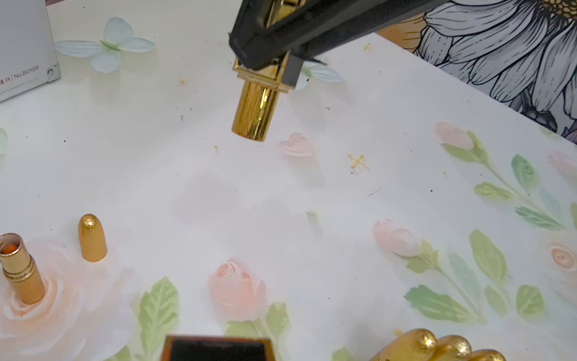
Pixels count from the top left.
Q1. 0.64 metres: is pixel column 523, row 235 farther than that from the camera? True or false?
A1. False.

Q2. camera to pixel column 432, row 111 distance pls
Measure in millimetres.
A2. 535

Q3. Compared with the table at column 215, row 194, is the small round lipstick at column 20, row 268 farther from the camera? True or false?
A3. False.

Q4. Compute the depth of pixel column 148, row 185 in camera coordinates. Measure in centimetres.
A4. 34.0

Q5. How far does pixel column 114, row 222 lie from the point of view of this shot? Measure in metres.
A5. 0.305

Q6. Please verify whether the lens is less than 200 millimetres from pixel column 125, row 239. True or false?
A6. False.

